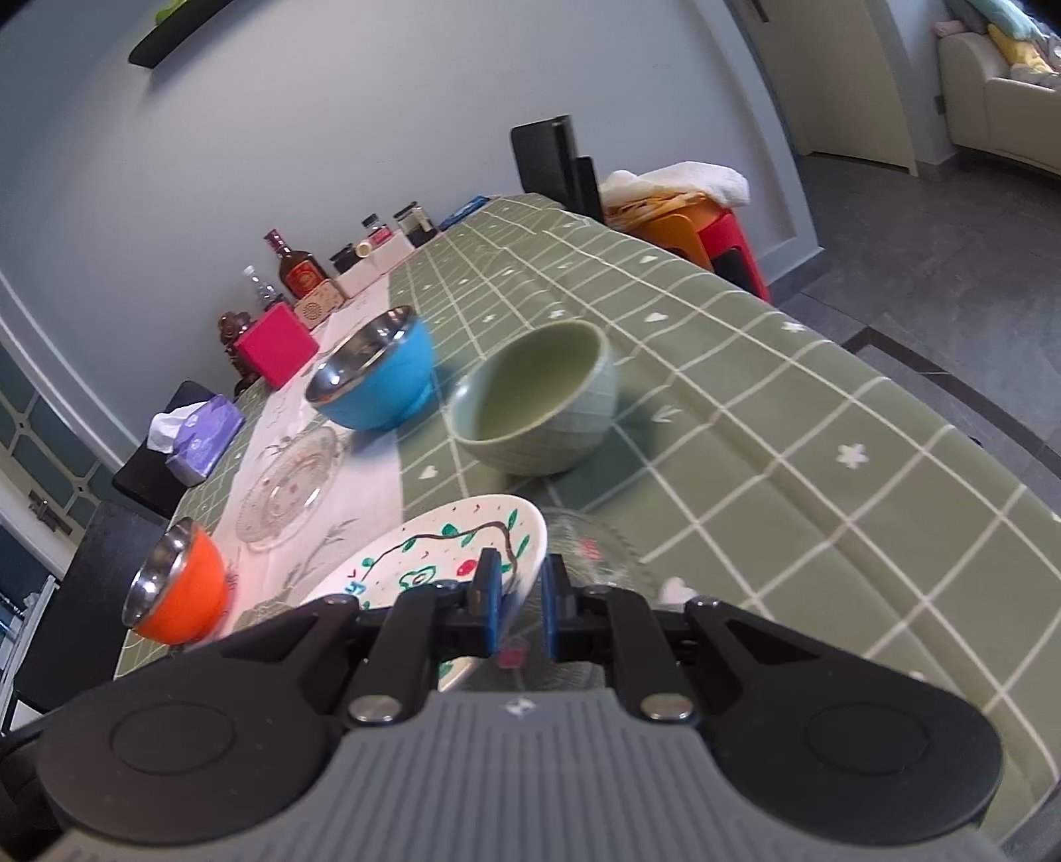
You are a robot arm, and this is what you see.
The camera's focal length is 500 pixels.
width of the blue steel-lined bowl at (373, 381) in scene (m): 0.112
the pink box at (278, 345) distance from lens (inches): 32.5
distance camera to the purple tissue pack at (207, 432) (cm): 76.1
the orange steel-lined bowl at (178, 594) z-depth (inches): 13.1
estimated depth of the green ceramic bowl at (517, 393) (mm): 315
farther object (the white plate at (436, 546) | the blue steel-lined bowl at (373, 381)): blue steel-lined bowl
